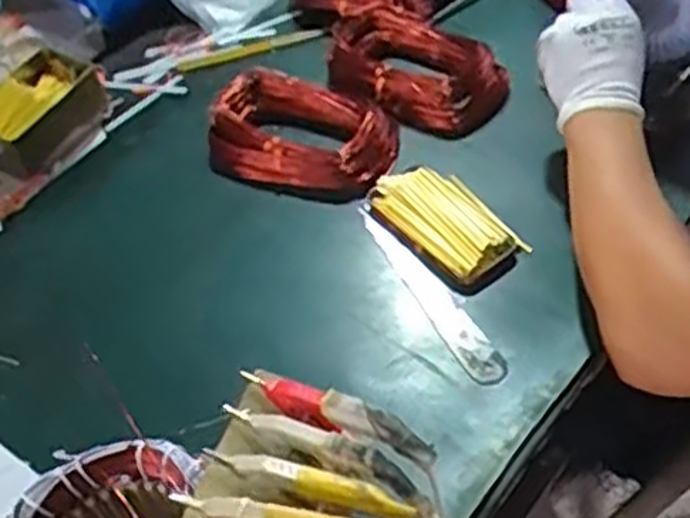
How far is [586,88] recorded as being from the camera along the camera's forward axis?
2.639ft

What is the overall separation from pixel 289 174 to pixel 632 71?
34.5cm

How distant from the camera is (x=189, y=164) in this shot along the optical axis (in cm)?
94.7

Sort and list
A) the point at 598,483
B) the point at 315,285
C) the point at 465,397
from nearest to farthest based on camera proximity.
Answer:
the point at 465,397 < the point at 315,285 < the point at 598,483

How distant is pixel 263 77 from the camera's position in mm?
957

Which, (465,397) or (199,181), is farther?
(199,181)

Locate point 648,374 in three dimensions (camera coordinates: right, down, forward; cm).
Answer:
(22.0, 8.4, 63.8)

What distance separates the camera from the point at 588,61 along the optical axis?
809 mm

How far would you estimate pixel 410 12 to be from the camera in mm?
1068

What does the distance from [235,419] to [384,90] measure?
1.840ft

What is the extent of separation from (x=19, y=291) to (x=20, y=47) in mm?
338

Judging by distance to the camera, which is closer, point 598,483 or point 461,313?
point 461,313

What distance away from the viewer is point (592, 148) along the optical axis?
76.4 cm

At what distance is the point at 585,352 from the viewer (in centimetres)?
73.1

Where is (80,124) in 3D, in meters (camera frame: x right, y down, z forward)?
(-0.291, -0.148, 0.980)

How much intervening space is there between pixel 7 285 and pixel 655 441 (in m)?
0.96

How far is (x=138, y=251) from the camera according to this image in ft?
3.15

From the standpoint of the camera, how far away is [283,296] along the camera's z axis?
96.0 cm

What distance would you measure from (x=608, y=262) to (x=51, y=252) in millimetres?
568

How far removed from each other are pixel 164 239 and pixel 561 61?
1.484ft

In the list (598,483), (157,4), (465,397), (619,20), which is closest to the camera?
(465,397)

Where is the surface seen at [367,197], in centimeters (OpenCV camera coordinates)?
(2.2, -6.0, 86.2)

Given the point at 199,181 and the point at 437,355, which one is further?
the point at 199,181
